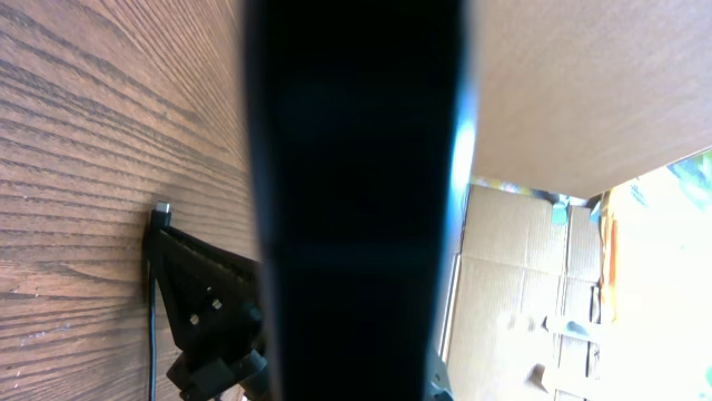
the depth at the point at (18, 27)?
It's roughly 13.4 cm from the lens.

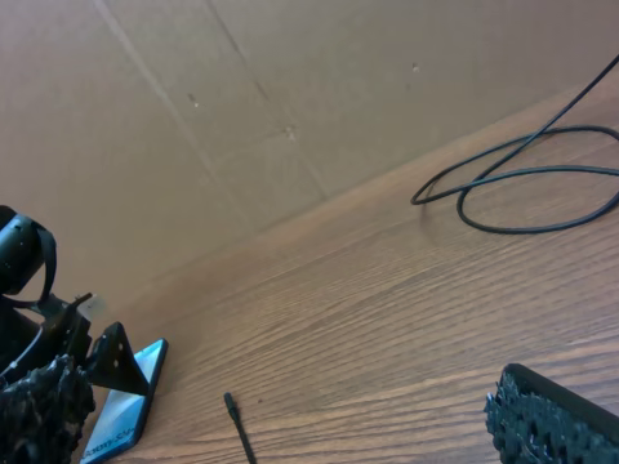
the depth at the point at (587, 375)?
It's roughly 24.4 cm from the lens.

